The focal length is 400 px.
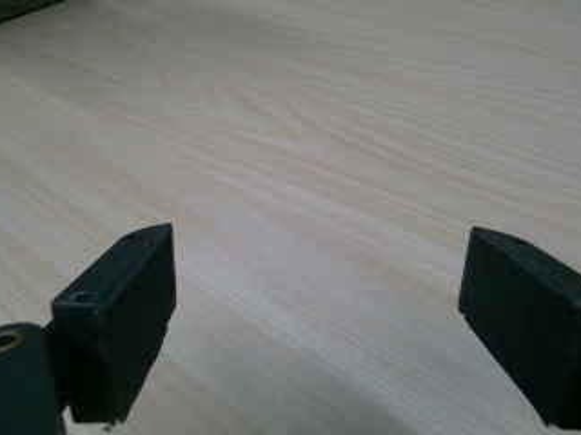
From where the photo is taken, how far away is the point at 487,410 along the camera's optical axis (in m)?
0.129

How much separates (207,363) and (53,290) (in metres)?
0.074

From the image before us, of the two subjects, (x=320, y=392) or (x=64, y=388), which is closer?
(x=64, y=388)

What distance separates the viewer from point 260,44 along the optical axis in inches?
11.75

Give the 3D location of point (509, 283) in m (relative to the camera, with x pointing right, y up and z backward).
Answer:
(0.045, -0.014, -0.082)

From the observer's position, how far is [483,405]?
0.130 meters

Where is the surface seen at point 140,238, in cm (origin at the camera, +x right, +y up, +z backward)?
(-3.4, -0.5, -8.8)

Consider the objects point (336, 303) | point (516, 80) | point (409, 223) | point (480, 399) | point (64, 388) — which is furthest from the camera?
point (516, 80)

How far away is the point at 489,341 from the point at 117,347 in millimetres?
77

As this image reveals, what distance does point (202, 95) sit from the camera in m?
0.253

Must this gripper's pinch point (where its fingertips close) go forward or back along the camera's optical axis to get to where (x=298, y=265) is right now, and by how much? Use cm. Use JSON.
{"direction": "forward", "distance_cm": 5.4}

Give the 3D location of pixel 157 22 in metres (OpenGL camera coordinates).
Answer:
(-0.111, 0.163, -0.324)

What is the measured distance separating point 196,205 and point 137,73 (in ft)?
0.459

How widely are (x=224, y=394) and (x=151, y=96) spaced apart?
7.66 inches

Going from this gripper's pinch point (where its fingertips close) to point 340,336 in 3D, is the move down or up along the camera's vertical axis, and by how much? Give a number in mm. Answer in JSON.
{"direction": "down", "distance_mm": 37}

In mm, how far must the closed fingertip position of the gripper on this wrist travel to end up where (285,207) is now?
77

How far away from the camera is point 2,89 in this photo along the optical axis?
0.259 meters

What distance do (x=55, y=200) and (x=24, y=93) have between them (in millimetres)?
115

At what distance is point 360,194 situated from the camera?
7.65 inches

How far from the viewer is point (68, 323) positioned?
6.2cm

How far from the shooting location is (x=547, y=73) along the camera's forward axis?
0.271 metres

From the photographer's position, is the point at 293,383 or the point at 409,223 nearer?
the point at 293,383

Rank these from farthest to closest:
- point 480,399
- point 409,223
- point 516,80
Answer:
point 516,80 > point 409,223 > point 480,399

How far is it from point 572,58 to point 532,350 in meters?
0.292

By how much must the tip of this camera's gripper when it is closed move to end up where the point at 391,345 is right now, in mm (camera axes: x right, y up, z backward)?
(31, -40, -31)

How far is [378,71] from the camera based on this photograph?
0.272 meters

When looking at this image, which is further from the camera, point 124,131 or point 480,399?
point 124,131
